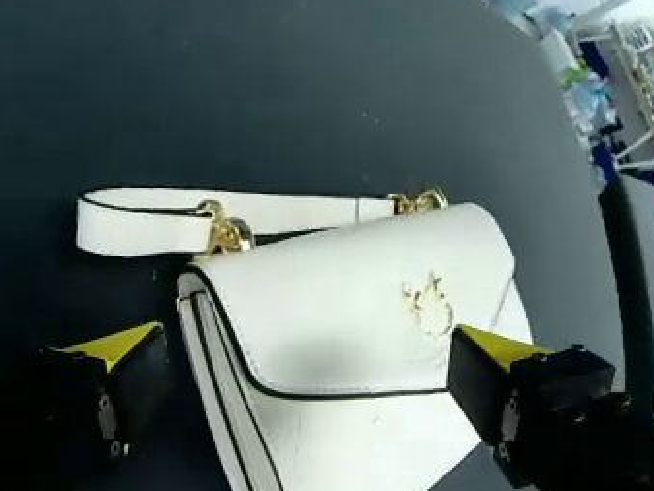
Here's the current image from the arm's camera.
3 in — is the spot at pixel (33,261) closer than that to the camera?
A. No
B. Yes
A. No

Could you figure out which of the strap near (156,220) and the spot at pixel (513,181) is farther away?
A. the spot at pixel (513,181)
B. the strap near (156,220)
A. the spot at pixel (513,181)

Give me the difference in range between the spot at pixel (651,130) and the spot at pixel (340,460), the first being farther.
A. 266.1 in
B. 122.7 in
B. 122.7 in

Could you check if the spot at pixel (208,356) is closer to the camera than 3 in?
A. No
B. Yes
A. No

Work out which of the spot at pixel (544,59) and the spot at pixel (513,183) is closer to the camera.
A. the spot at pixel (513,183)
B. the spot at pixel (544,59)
A. the spot at pixel (513,183)

